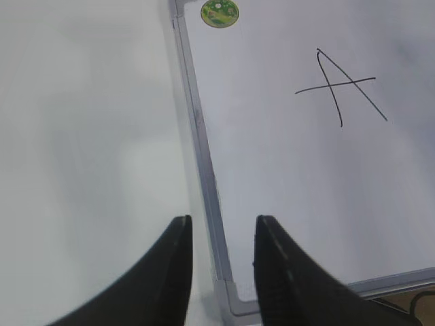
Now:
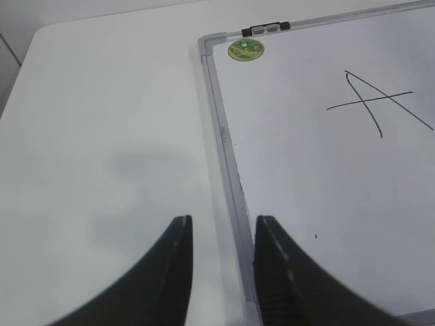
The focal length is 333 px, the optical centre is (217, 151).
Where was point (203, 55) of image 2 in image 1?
[174, 17]
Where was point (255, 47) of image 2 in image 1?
[229, 10]
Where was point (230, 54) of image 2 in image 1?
[203, 17]
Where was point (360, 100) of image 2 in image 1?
[327, 85]
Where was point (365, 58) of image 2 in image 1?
[337, 34]
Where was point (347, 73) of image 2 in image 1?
[319, 51]
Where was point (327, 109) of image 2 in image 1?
[295, 92]
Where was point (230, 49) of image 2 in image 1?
[203, 10]
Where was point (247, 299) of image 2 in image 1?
[219, 279]
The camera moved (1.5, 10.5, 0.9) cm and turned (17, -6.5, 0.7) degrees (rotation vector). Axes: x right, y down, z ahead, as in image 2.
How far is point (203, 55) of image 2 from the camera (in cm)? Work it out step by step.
In image 1: (174, 17)
Lens distortion: small
With the camera's turn undone = (174, 17) rotated by (-17, 6.5, -0.7) degrees = (213, 123)
Parallax in y = 123 − 55 = 68 px
Pixels from centre = 123 − 151 = -28 px
Depth = (focal length × move down − pixels from centre × move ahead) / parallax = (333 × 10.5 − (-28) × 0.9) / 68 = (3496.5 − (-25.2)) / 68 = 3521.7 / 68 = 51.8 cm
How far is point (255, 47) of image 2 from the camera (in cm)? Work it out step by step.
In image 1: (229, 10)
Lens distortion: small
With the camera's turn undone = (229, 10) rotated by (-17, 6.5, -0.7) degrees = (264, 115)
Parallax in y = 115 − 47 = 68 px
Pixels from centre = 115 − 151 = -36 px
Depth = (focal length × move down − pixels from centre × move ahead) / parallax = (333 × 10.5 − (-36) × 0.9) / 68 = (3496.5 − (-32.4)) / 68 = 3528.9 / 68 = 51.9 cm
